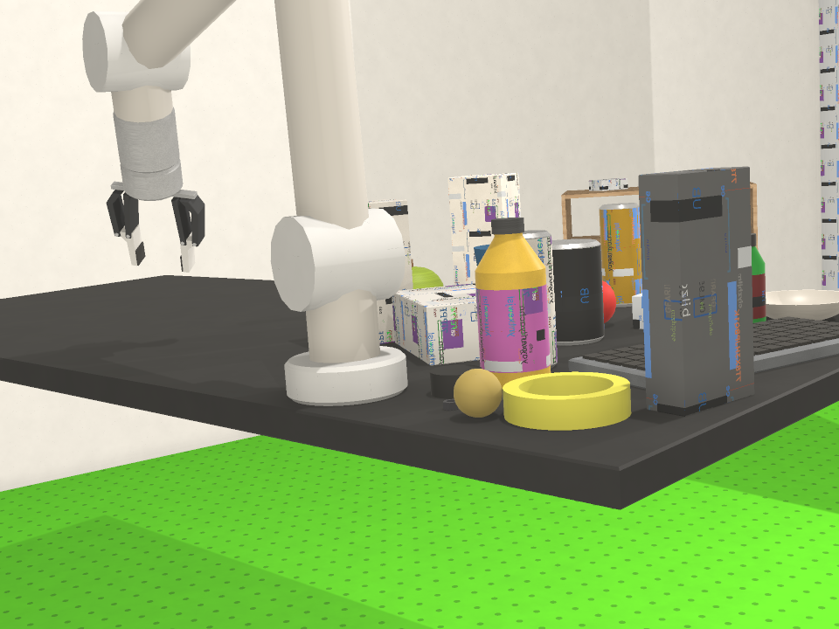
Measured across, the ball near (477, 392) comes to 3.9 centimeters.
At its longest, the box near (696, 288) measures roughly 18.9 centimeters.
